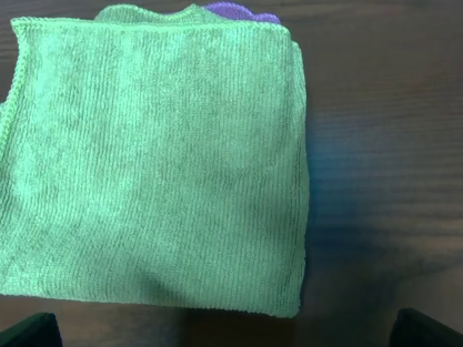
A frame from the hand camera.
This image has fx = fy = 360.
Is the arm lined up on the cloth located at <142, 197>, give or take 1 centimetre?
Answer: No.
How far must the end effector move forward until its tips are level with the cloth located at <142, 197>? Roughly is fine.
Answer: Roughly 7 centimetres.
